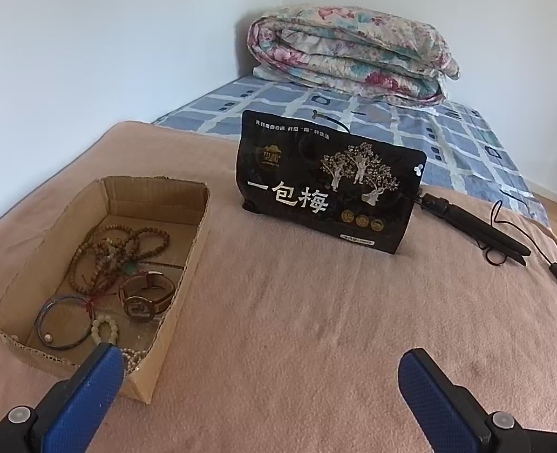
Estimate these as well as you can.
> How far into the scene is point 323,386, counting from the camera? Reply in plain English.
Close to 0.276 metres.
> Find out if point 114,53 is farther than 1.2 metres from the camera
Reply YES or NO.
NO
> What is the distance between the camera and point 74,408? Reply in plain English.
Roughly 0.067 metres from the viewpoint.
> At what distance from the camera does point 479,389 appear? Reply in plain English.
Maybe 0.273 metres.
